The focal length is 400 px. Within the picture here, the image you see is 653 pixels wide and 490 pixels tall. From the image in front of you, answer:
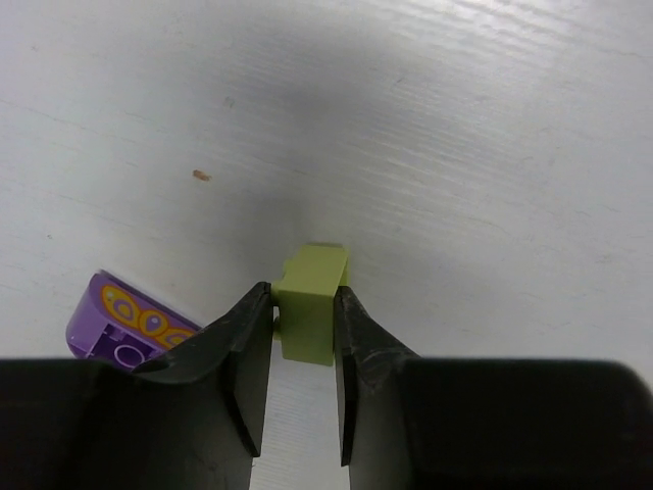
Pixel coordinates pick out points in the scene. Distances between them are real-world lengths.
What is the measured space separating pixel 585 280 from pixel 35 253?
236 millimetres

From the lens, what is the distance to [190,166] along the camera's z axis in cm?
15.1

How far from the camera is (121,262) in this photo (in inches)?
6.92

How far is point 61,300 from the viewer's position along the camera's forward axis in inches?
7.46

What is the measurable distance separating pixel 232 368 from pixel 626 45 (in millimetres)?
146

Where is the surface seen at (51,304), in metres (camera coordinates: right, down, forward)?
(-0.129, 0.027, 0.191)

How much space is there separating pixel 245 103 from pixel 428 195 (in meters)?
0.073

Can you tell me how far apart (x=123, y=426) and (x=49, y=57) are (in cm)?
14.6

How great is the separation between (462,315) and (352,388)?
0.402ft

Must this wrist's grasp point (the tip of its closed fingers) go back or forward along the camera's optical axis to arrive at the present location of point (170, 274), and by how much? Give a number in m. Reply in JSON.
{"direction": "forward", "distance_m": 0.027}

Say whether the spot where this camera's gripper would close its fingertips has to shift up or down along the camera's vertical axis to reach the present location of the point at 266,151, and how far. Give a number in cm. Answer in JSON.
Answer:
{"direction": "up", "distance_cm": 5.2}

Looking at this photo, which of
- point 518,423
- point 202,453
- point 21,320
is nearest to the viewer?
point 518,423

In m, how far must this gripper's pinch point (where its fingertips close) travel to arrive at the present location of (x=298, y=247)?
0.023

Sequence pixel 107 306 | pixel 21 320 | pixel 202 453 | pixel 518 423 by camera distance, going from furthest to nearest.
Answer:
pixel 21 320
pixel 107 306
pixel 202 453
pixel 518 423

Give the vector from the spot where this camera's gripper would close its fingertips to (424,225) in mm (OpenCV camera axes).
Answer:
(46, -26, 5)

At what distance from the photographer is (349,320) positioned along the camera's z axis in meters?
0.106

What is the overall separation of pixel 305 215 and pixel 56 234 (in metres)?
0.109

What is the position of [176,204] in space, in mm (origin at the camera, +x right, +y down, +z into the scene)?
(-57, -18, 160)

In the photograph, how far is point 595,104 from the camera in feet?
0.424

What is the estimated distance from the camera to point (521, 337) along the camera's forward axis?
17.6 centimetres

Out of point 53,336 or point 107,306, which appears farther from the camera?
point 53,336

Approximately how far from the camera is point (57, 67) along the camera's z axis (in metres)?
0.138

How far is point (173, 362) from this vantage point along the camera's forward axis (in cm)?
7.6

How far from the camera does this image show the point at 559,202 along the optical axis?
0.146 m

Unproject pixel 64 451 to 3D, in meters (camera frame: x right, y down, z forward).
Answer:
(-0.021, 0.017, 0.033)

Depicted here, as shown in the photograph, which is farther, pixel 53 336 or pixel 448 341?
pixel 53 336

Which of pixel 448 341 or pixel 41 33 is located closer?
pixel 41 33
